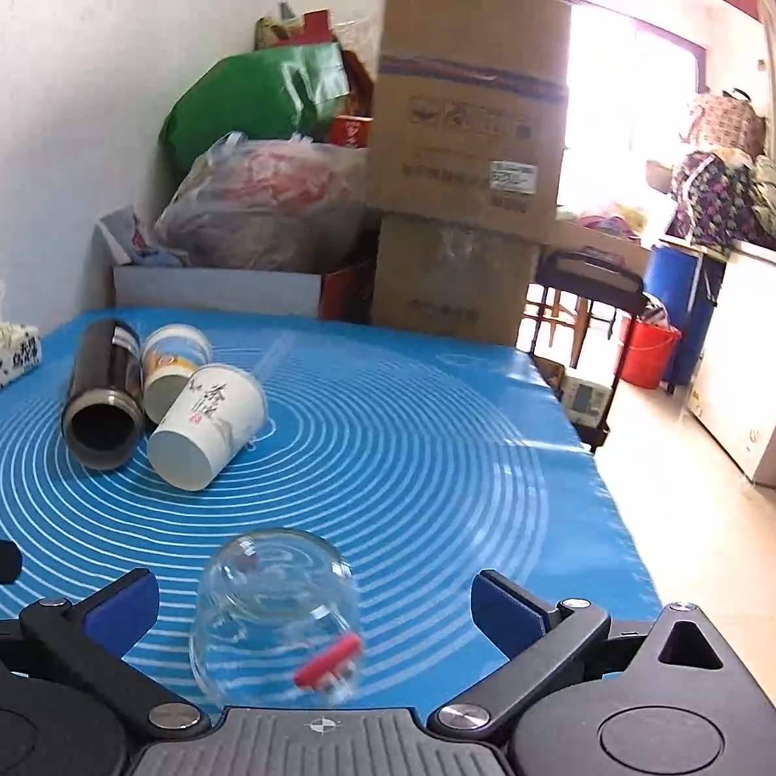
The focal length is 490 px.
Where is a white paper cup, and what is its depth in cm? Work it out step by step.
Pixel: (220, 407)
Edge pixels: (170, 483), (246, 372)
Apparent size = √((246 - 170)² + (483 - 372)²) = 135 px
True size ≈ 9.7 cm
Depth = focal length · true size / apparent size = 490 · 9.7 / 135 = 35.2 cm
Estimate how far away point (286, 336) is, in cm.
63.0
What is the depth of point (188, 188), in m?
0.747
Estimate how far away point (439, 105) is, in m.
0.491
